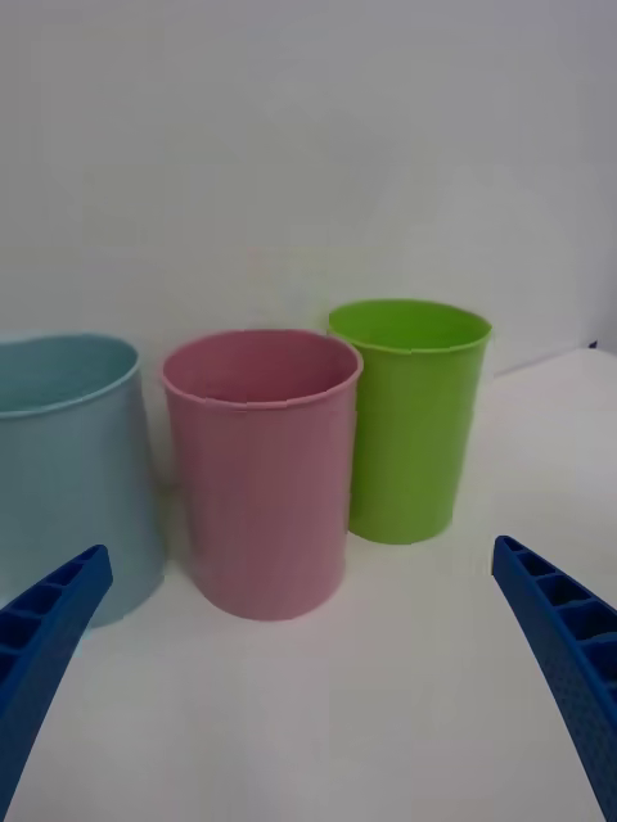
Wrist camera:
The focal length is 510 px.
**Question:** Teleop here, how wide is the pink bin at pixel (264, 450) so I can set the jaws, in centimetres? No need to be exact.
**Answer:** 14

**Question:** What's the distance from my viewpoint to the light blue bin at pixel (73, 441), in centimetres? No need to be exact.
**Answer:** 37

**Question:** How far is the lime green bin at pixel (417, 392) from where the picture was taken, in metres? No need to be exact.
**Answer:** 0.45

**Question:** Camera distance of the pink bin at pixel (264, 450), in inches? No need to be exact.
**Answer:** 14

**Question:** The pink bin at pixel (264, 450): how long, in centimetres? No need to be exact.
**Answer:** 26

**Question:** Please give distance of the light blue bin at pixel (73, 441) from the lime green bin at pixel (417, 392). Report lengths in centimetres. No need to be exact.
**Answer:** 28

